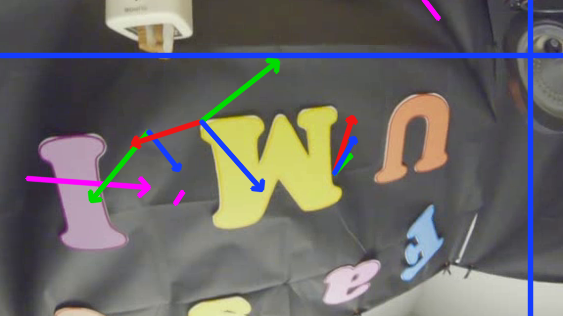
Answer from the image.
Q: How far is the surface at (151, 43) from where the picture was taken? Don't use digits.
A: forty-eight centimetres
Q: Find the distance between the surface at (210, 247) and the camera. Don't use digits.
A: seventy-nine centimetres
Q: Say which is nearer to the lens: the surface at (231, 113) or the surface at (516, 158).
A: the surface at (231, 113)
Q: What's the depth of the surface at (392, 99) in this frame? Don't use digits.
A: eighty-seven centimetres
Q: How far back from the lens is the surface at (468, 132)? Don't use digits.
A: one hundred six centimetres
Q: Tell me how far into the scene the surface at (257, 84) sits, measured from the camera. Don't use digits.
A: seventy centimetres
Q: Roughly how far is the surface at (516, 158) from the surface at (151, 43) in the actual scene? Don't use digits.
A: one hundred thirty-five centimetres
